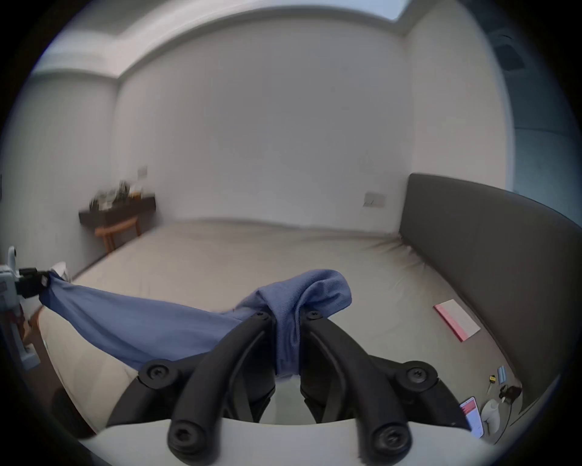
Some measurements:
**Tell me how far into the scene point [346, 124] sits, measured from the camera. Measure in mm. Roughly is fine. Digits only.**
1029

**What's the distance to point [338, 201] from the camera position (mm)? Roughly is fine. Digits only.**
1236

**I'd like the distance from the camera to point [207, 230]. Measure in mm. Roughly is fine. Digits only.**
1182

**Can you tell me whether point [419, 111] or point [258, 281] is closer to the camera?**
point [258, 281]

**Give the depth of point [380, 179] relative to the camera. Measure in mm. Roughly is fine. Digits only.**
1142

**Measure point [338, 201] to point [419, 111], straight line. Measure in mm. Roughly is fine. Digits only.**
994

**Estimate the distance that separates point [292, 238] and point [207, 230]. Measure in mm. Roughly is fine. Digits only.**
635

**I want to know how far point [292, 238] is from the camera. Measure in mm. Roughly is fine. Digits only.**
1103

